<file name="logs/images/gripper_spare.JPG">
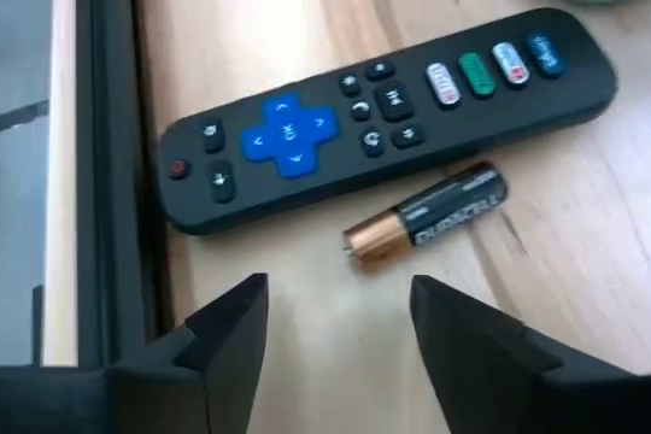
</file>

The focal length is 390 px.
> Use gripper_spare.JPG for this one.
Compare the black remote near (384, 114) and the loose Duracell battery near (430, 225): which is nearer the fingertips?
the loose Duracell battery
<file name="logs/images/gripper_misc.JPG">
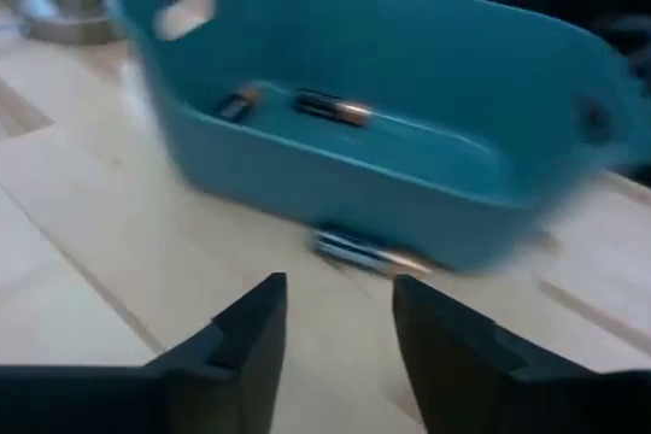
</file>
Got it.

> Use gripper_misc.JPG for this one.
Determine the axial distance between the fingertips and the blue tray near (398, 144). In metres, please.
0.152 m
